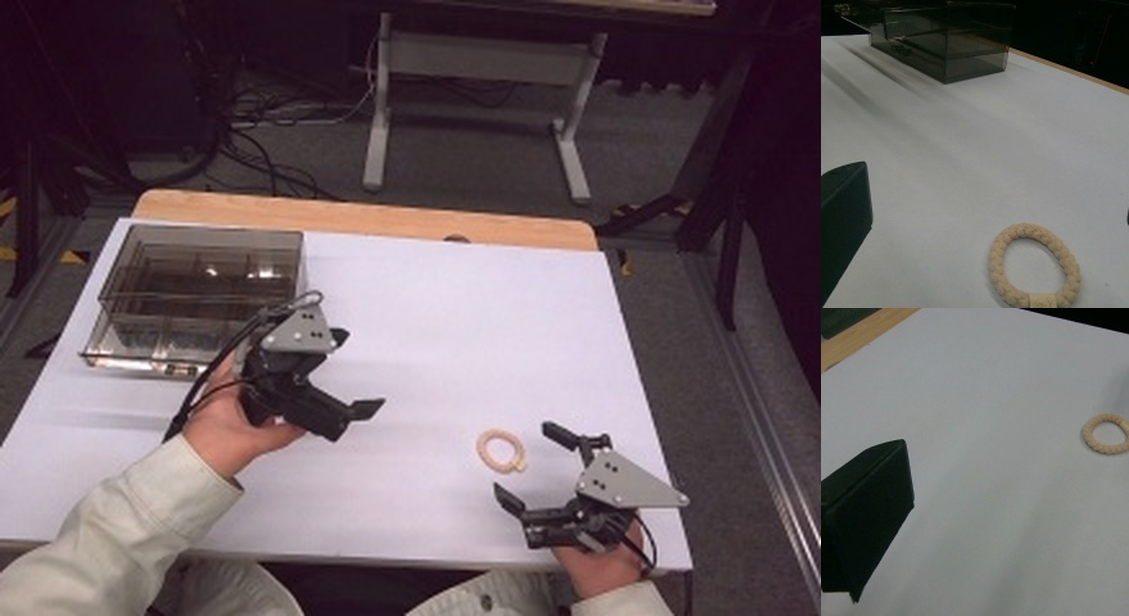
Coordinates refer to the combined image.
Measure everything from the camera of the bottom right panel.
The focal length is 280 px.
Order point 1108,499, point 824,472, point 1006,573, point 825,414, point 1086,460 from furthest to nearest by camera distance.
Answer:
point 825,414 > point 824,472 > point 1086,460 > point 1108,499 > point 1006,573

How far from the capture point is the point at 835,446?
12.60 inches

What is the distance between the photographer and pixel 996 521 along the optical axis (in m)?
0.242

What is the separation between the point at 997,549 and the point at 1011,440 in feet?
0.385

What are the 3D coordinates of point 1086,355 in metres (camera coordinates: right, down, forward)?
(0.155, -0.150, 0.368)

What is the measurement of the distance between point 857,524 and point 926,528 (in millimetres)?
182

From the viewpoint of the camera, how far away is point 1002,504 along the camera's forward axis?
0.250m

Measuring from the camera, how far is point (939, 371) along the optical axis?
1.251 ft

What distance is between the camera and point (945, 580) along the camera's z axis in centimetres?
21.9

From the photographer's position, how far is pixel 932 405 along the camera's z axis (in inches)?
13.49

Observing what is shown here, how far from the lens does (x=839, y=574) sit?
0.067 meters

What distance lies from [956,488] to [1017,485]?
0.191 feet

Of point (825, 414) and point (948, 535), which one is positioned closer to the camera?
point (948, 535)

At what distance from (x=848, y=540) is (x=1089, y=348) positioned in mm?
405

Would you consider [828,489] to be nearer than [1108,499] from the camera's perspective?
Yes

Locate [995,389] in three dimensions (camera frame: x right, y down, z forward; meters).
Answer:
(0.026, -0.090, 0.347)

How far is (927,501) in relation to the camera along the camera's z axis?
0.264m
